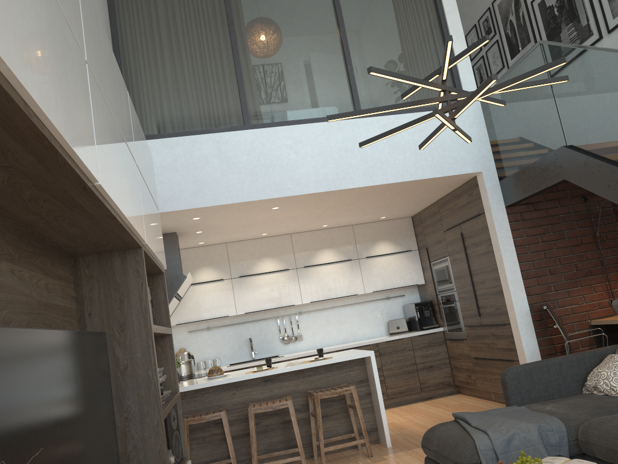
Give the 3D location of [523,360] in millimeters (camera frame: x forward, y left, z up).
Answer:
(5191, -2081, -1250)

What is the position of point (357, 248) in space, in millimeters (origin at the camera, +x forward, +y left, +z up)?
(7256, -659, -217)

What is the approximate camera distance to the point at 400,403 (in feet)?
22.0

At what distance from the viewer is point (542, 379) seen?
376 cm

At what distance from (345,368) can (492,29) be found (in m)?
5.08

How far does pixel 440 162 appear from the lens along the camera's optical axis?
5400mm

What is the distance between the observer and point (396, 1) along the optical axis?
5734 mm

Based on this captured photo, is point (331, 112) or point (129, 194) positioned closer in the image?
point (129, 194)

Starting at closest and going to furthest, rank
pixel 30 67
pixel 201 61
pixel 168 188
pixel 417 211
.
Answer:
pixel 30 67 → pixel 168 188 → pixel 201 61 → pixel 417 211

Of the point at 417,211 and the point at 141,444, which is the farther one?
the point at 417,211

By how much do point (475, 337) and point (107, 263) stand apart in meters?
4.73

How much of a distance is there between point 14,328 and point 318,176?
4037 mm

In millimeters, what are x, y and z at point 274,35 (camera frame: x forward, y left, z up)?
(5428, 352, 1992)

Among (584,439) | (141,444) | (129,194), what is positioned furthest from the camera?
(584,439)

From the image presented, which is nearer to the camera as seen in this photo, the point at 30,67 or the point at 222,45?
the point at 30,67

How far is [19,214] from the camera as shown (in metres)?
1.64

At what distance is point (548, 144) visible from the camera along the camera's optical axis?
469 centimetres

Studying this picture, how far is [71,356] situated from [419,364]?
5.68 m

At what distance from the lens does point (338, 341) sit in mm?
7291

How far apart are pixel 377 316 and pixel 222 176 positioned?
136 inches

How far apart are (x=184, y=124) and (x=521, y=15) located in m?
4.43

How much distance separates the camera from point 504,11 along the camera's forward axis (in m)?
6.96

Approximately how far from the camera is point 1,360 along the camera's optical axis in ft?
3.87
